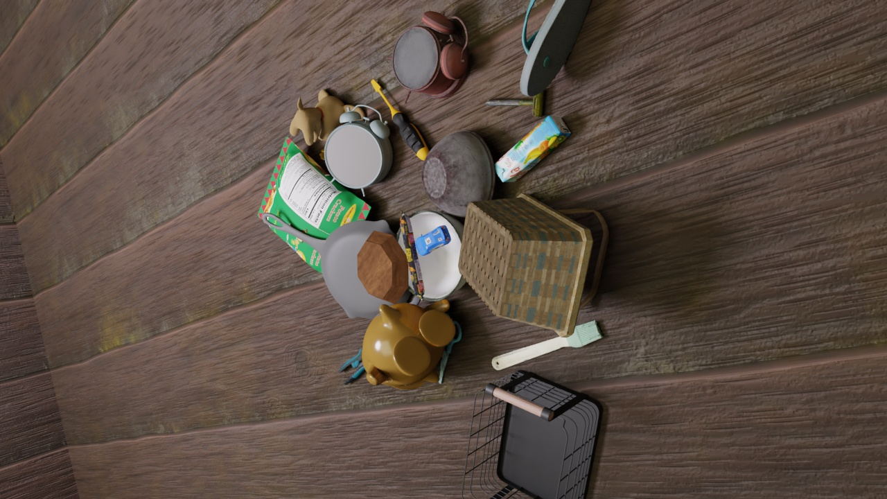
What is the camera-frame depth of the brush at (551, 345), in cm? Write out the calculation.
Opposite edges: (494, 368), (599, 327)
True size parallel to the image plane ≈ 18.1 cm
Size in the image = √((599 − 494)² + (368 − 327)²) = 113 px
Focal length ≈ 640 px
Distance from the camera = focal length × true size ÷ size in the image = 640 × 18.1 ÷ 113 = 102.5 cm
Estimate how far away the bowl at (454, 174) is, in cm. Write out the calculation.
Opposite edges: (461, 131), (461, 217)
True size parallel to the image plane ≈ 14.0 cm
Size in the image = 217 − 131 = 86 px
Distance from the camera = focal length × true size ÷ size in the image = 640 × 14.0 ÷ 86 = 104.2 cm
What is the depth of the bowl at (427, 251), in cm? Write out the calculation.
Opposite edges: (431, 211), (431, 301)
True size parallel to the image plane ≈ 15.5 cm
Size in the image = 301 − 211 = 90 px
Distance from the camera = focal length × true size ÷ size in the image = 640 × 15.5 ÷ 90 = 110.2 cm
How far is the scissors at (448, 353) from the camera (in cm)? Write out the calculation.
Opposite edges: (459, 324), (439, 384)
True size parallel to the image plane ≈ 11.4 cm
Size in the image = √((459 − 439)² + (384 − 324)²) = 63 px
Distance from the camera = focal length × true size ÷ size in the image = 640 × 11.4 ÷ 63 = 115.8 cm
